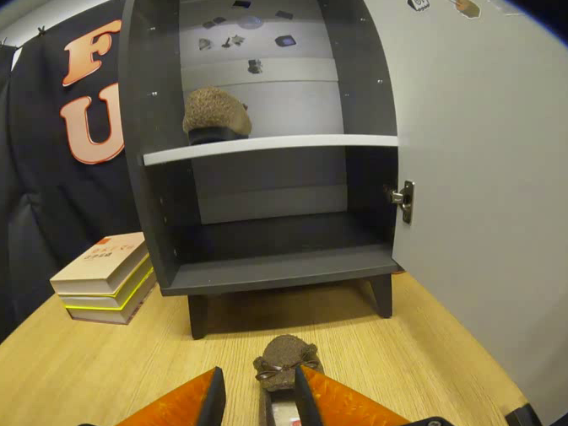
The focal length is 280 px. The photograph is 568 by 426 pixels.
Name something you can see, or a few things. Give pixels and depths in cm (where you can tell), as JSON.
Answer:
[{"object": "dark grey shoe cabinet", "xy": [269, 270], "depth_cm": 36.3}, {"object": "wooden table", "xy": [79, 373], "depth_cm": 26.5}, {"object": "brown fuzzy slipper", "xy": [286, 358]}]

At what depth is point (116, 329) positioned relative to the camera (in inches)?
14.95

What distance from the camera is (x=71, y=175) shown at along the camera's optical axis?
0.736m

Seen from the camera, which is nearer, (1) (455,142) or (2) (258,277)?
(1) (455,142)

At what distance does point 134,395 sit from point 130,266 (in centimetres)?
27.9

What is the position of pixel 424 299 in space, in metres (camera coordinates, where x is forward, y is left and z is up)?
(0.417, -0.249, -0.159)

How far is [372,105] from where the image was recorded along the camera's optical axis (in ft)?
1.388

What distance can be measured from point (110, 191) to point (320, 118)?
671 mm

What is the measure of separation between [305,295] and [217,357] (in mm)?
196

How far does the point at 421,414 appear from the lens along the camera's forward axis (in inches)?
7.62

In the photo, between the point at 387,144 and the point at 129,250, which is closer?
the point at 387,144

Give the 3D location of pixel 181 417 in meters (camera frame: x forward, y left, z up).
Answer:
(0.074, 0.039, -0.091)

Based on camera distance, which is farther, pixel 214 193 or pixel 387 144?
pixel 214 193

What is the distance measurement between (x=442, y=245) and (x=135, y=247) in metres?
0.522

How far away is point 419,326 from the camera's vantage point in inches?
13.68

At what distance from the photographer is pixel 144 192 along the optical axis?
0.975ft

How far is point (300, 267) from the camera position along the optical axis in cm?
36.6

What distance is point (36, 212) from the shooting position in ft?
2.271
